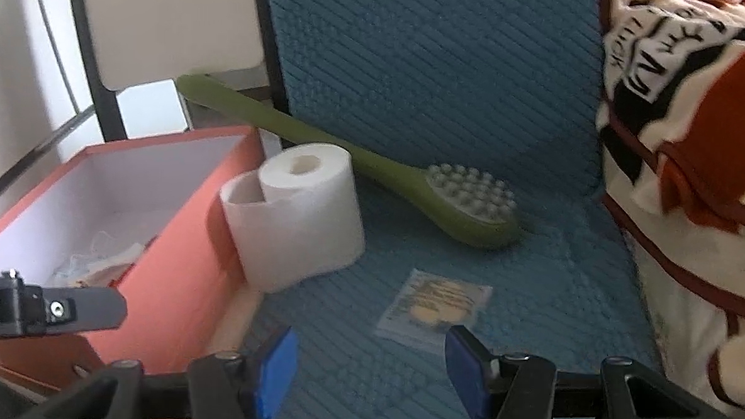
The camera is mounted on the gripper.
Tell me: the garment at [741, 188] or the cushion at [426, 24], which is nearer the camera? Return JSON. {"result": "garment"}
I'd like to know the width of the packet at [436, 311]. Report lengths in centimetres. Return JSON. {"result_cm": 7.6}
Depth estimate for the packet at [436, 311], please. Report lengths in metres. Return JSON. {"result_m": 0.402}
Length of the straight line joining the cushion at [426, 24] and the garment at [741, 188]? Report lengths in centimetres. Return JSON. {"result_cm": 34.2}
